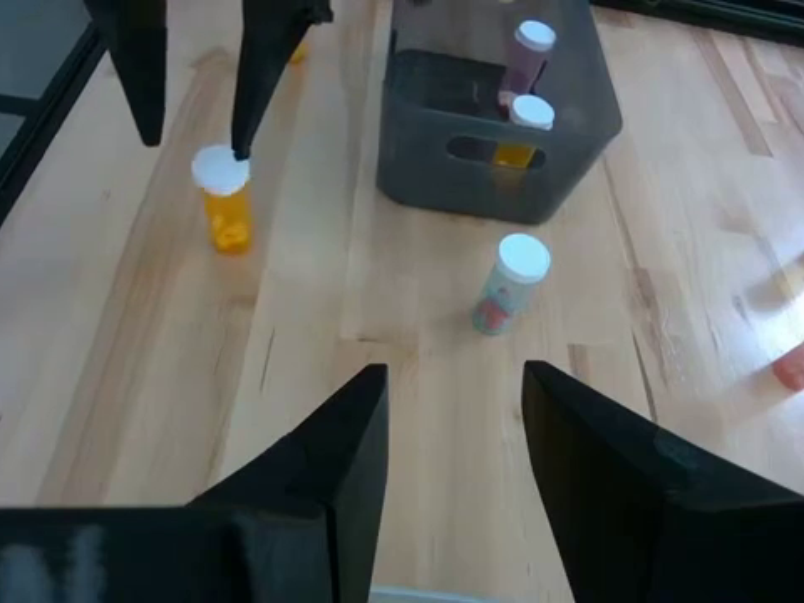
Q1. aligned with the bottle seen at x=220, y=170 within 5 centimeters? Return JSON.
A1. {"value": false}

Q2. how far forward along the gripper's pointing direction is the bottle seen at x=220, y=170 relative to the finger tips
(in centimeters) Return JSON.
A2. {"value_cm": 16.8}

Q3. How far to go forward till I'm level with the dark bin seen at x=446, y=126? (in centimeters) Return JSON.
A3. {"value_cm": 21.1}

